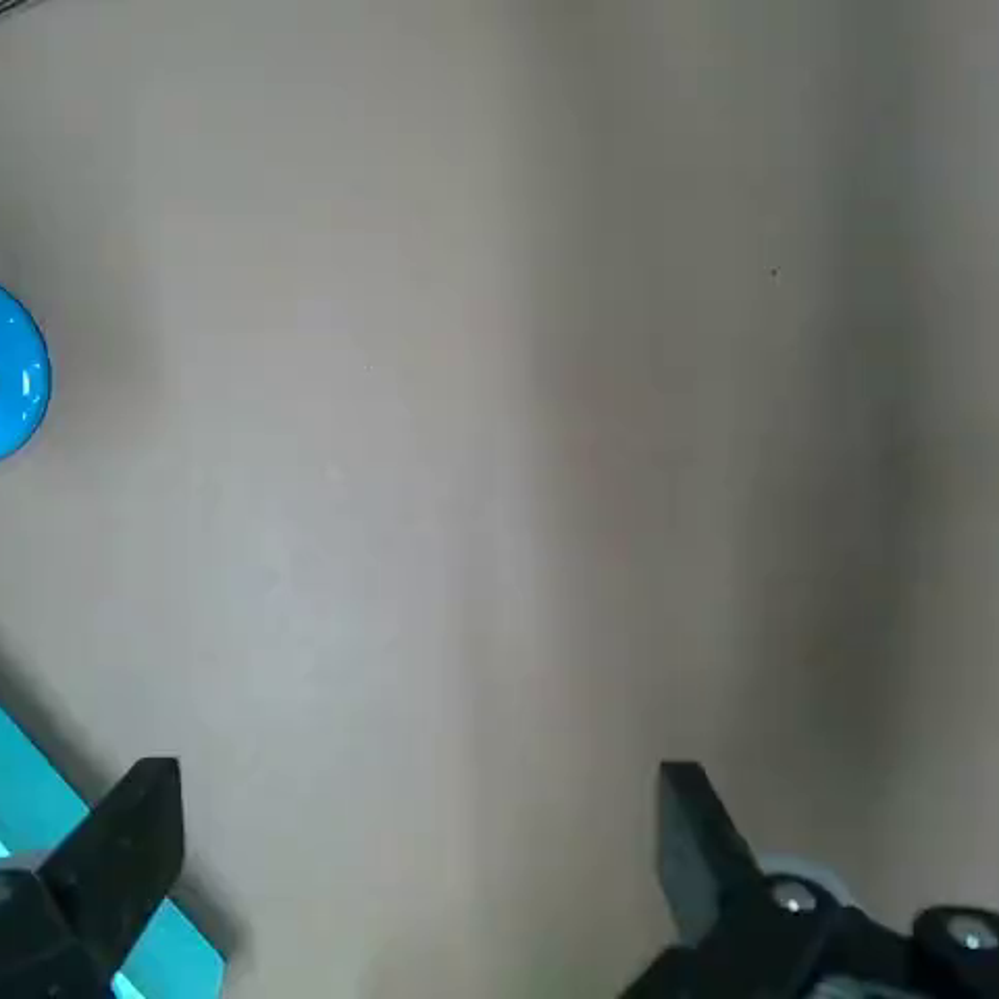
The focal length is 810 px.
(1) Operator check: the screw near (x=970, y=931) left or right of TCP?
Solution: right
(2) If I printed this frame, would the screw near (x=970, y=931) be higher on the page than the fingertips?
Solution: no
